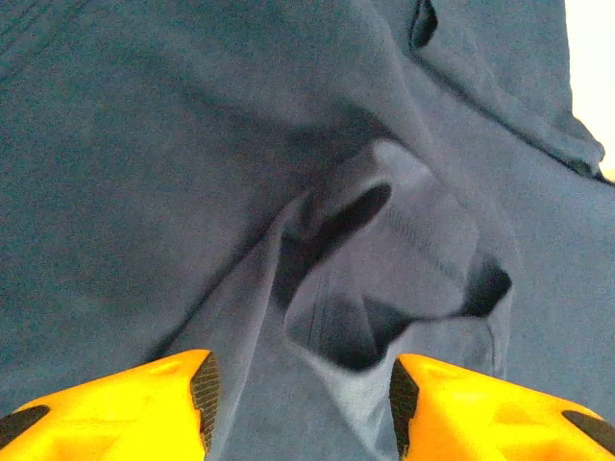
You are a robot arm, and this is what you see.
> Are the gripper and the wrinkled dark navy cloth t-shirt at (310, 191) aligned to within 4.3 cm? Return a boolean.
True
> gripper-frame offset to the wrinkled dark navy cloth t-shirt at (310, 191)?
Right by 0.2 cm; up by 2.6 cm; forward by 6.0 cm
